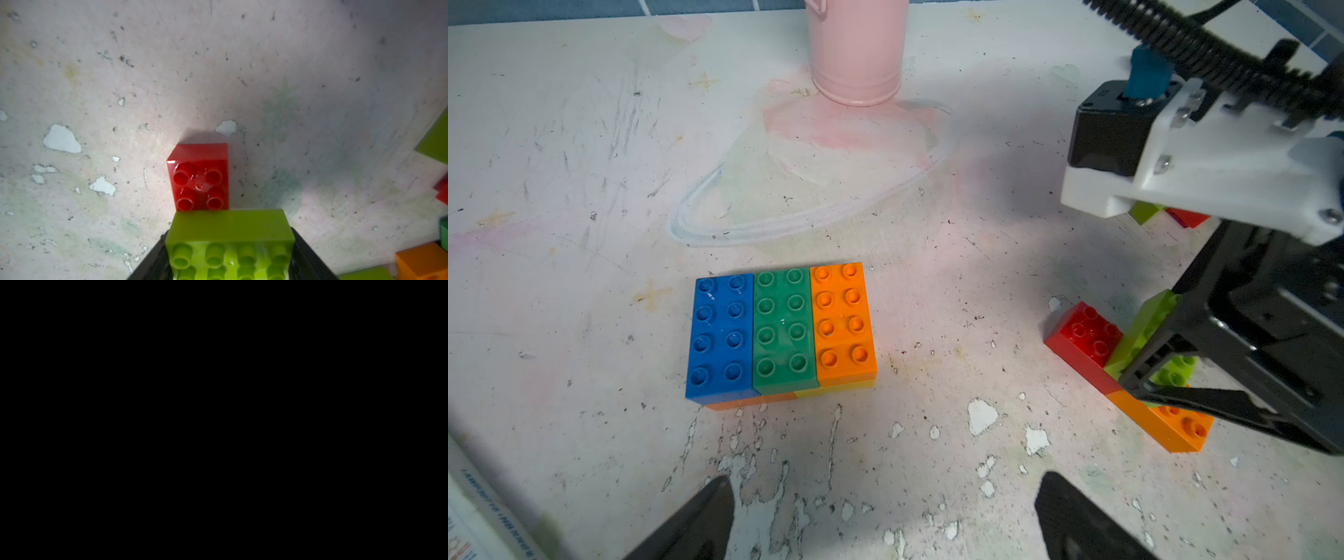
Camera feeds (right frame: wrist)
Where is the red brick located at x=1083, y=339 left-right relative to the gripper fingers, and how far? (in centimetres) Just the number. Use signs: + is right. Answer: 12.5
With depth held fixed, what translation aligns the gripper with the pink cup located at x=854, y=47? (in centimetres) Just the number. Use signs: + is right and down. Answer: (-2.6, -14.6)
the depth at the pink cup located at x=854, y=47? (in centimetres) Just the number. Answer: 26.6
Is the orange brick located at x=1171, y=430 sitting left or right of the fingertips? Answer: right
